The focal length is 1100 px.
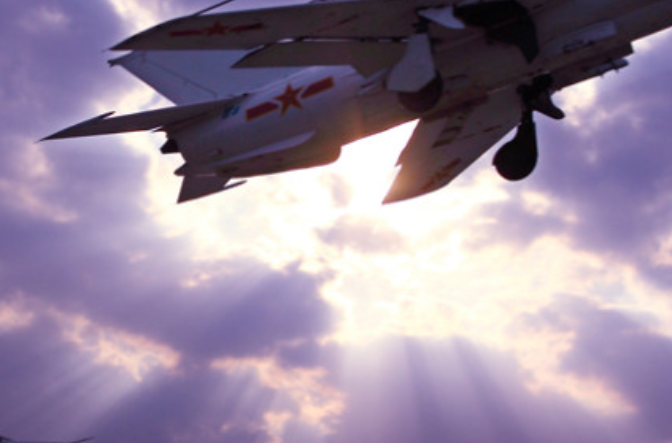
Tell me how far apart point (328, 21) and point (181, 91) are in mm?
6848

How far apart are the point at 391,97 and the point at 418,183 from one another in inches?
224

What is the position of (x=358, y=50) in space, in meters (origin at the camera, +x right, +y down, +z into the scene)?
(0.52, -3.99, 25.40)

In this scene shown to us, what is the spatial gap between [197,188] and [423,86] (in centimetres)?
764

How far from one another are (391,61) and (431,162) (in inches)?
245

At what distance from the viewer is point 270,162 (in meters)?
28.2

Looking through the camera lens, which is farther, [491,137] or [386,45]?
[491,137]

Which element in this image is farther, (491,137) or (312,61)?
(491,137)

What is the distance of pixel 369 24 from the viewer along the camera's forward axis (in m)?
24.7

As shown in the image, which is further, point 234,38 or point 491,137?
point 491,137

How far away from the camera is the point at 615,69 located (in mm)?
26978

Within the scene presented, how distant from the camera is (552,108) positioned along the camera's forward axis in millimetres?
28305

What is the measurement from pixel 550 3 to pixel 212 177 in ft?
32.9

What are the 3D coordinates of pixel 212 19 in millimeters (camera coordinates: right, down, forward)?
(-2529, -4149, 22604)

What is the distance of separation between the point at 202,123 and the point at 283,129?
2233 millimetres

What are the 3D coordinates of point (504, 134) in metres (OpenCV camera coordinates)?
(4.71, -2.46, 30.58)

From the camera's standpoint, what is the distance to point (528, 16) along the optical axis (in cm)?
2460

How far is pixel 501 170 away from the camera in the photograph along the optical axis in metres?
30.0

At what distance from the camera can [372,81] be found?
26402 mm

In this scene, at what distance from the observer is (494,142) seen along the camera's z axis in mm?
30872

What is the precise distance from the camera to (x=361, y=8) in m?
24.2
